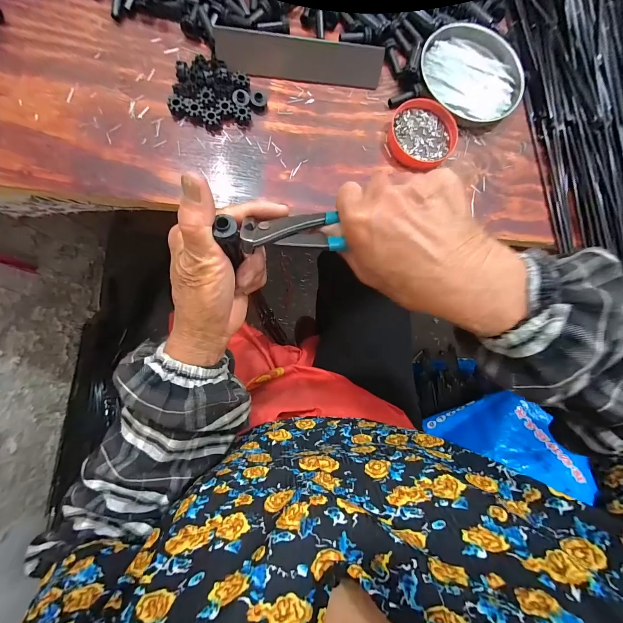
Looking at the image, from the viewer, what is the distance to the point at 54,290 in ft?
2.692

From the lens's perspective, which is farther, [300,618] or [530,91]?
[530,91]

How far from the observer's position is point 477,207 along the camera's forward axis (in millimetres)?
356

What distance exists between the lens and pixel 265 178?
326 mm

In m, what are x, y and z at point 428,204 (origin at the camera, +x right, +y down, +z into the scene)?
(0.069, -0.063, 0.172)

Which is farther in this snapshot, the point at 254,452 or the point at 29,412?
the point at 29,412

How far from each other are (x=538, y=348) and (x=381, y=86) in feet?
1.177

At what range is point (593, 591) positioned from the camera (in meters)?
0.132

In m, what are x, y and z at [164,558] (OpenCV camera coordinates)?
(-0.084, 0.142, 0.167)

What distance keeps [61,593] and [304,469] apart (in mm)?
163

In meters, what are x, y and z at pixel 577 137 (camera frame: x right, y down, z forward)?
(0.334, -0.218, 0.366)

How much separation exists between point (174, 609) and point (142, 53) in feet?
1.608

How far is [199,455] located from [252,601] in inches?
6.01

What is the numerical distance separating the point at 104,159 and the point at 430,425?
954 millimetres

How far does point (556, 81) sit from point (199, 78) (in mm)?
439

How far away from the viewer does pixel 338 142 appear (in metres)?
0.345

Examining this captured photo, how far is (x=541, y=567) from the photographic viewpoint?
0.147 m

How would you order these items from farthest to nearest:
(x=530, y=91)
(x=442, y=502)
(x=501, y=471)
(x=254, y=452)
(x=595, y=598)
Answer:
(x=530, y=91), (x=254, y=452), (x=501, y=471), (x=442, y=502), (x=595, y=598)

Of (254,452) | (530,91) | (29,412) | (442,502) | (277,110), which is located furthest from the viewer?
(29,412)

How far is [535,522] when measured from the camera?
177mm

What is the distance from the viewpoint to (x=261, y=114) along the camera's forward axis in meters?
0.334

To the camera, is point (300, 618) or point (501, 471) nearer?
point (300, 618)

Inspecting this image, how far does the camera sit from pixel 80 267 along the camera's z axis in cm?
91.6
